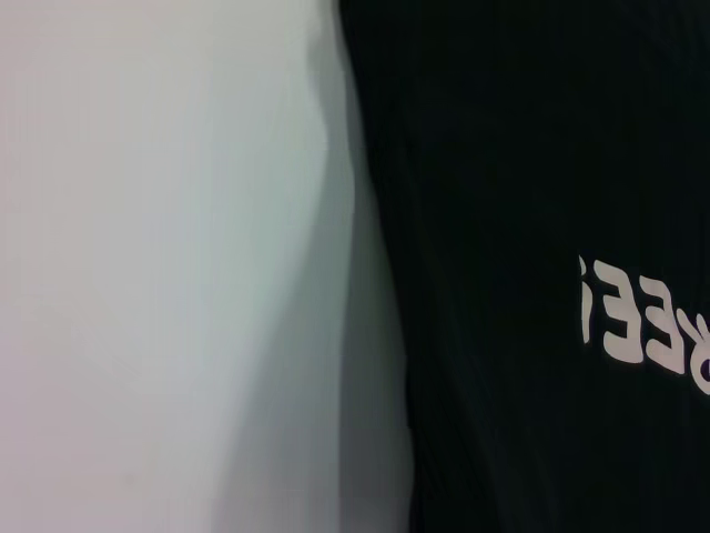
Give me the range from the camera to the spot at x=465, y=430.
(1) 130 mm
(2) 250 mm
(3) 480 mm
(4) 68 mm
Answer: (2) 250 mm
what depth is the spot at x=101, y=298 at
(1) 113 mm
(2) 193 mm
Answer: (2) 193 mm
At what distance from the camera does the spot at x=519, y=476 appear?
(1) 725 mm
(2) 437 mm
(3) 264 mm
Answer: (3) 264 mm
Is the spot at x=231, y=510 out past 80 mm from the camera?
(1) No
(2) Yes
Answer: (2) Yes
